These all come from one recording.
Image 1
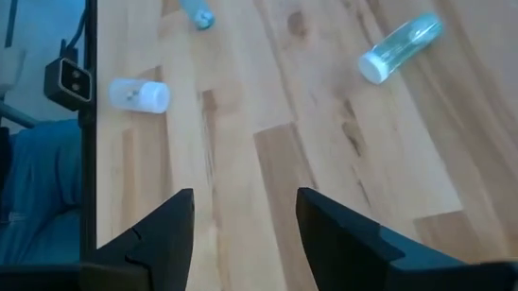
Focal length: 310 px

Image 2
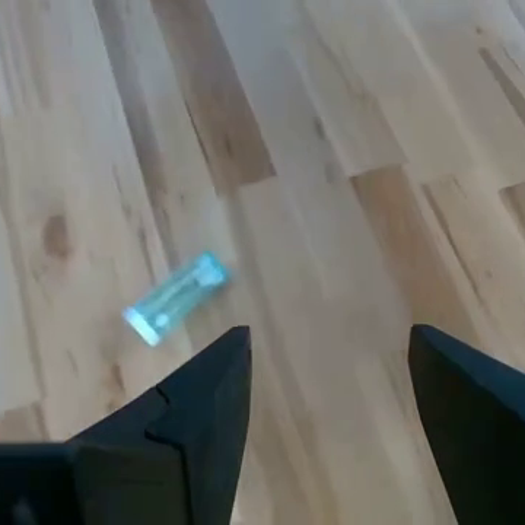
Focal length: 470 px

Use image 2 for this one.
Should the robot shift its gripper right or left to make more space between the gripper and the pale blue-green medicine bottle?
Right.
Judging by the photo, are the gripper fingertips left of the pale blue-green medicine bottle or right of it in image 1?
Left.
